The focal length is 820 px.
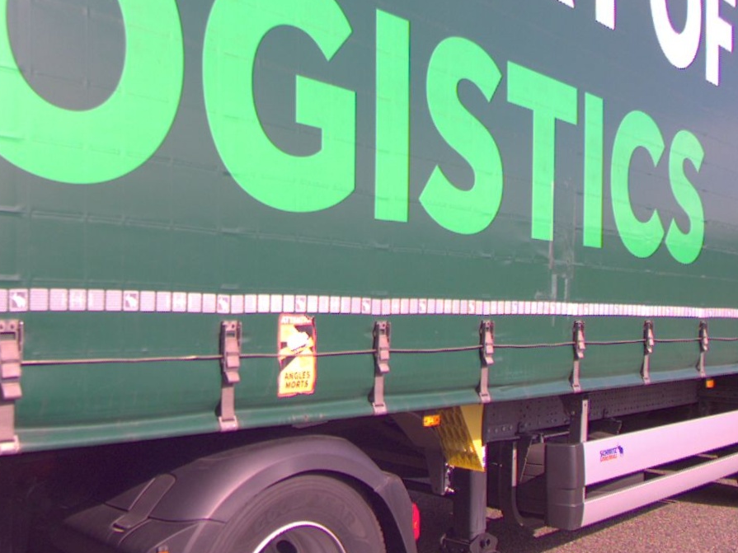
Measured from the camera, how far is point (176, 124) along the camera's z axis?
2218 millimetres

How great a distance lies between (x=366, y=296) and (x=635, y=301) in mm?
2210

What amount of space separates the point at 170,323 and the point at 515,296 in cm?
171

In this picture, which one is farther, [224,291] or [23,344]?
[224,291]

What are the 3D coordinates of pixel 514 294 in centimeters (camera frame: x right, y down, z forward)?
(57, 7, 349)

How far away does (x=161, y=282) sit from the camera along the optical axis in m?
2.07

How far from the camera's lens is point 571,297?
3953 mm

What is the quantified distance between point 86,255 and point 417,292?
1.25m

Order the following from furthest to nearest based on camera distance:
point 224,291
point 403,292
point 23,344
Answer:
point 403,292
point 224,291
point 23,344

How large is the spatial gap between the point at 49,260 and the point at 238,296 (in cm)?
62

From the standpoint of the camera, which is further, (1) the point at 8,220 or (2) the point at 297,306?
(2) the point at 297,306

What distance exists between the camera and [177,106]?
2216 millimetres

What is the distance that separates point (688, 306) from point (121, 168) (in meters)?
3.90

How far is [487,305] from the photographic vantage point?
3.31 m

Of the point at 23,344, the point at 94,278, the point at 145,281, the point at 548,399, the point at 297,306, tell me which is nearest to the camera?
the point at 23,344

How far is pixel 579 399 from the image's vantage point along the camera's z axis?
5.21 m

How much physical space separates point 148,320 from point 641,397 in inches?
180

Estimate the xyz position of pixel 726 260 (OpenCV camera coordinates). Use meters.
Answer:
(2.09, -0.09, 5.42)

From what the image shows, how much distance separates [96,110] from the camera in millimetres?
2021

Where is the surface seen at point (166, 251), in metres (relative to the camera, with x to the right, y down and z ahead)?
(-0.56, -0.07, 2.20)

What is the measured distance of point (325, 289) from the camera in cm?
259

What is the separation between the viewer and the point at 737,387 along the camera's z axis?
6.71 metres

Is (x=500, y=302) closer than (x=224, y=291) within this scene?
No
